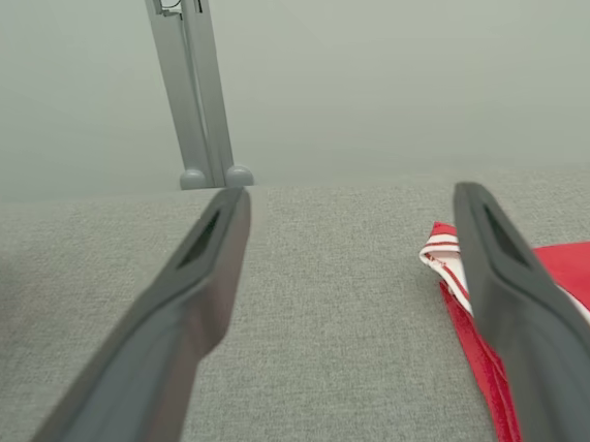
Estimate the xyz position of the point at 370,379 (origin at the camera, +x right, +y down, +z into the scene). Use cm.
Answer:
(3.9, 8.1, 27.0)

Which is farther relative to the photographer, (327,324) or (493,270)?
(327,324)

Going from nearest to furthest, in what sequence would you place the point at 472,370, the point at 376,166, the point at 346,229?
1. the point at 472,370
2. the point at 346,229
3. the point at 376,166

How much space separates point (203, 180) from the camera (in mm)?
786

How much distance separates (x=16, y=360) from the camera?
30.4 centimetres

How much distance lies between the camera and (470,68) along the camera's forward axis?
2.207ft

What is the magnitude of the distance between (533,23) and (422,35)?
0.491ft

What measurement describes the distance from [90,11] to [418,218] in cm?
52.0

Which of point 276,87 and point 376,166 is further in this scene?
point 376,166

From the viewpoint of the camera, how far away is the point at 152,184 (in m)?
0.795

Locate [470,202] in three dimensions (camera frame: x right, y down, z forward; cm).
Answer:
(3.5, -0.3, 9.9)

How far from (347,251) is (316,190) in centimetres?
9.7

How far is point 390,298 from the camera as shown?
0.315m

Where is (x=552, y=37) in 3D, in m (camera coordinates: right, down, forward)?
(0.348, -0.246, 0.643)

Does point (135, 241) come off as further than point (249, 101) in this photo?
No

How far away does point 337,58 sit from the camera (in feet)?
2.209

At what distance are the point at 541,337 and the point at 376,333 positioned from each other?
8.89 inches

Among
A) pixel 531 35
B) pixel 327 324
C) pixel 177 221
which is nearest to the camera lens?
pixel 327 324

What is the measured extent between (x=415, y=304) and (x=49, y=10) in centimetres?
61.1

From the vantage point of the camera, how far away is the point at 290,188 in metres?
0.450

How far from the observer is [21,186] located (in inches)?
31.52

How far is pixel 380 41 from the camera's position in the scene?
2.156 feet

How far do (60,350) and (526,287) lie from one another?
0.950 feet
